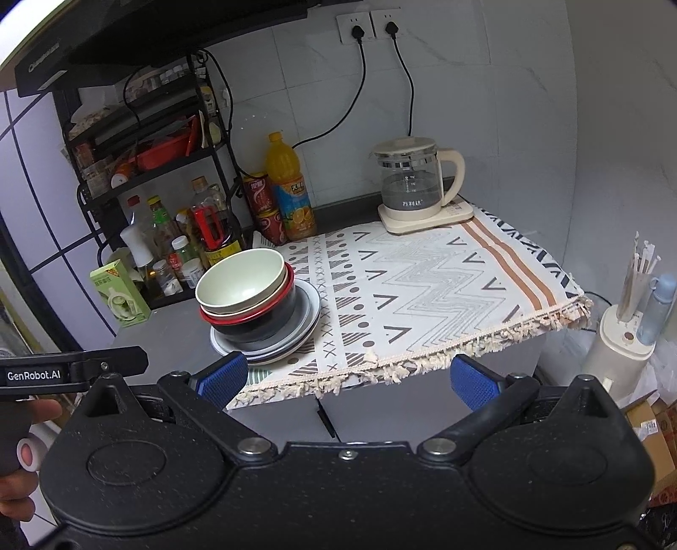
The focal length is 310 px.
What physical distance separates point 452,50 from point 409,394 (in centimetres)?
85.3

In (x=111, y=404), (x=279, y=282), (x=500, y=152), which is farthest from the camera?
(x=500, y=152)

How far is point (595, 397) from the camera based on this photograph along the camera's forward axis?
0.066 meters

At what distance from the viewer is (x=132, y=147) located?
0.577 meters

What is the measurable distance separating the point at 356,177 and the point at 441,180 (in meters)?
0.240

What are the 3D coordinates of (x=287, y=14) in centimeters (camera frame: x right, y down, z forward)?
(-13.7, -60.6, 51.8)

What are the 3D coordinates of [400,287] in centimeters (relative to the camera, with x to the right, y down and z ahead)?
(9.5, 1.3, 56.8)

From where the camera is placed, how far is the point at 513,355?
51.6 cm

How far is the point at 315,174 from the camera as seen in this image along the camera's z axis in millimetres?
800

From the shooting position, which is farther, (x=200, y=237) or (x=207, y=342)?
(x=200, y=237)

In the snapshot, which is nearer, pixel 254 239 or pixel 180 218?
pixel 180 218

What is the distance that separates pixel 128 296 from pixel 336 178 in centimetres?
61.2

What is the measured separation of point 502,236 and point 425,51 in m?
0.519

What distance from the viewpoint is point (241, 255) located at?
525 millimetres

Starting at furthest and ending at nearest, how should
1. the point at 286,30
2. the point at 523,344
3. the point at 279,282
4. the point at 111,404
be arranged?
the point at 286,30, the point at 523,344, the point at 279,282, the point at 111,404

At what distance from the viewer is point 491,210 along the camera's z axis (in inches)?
37.37

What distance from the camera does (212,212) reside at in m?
0.619

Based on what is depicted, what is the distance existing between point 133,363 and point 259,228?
66.1 cm

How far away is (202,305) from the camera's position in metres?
0.444

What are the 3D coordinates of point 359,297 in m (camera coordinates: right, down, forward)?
(0.020, 0.032, 0.567)

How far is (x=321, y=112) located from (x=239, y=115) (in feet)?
0.674

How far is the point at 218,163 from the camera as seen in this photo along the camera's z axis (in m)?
0.576
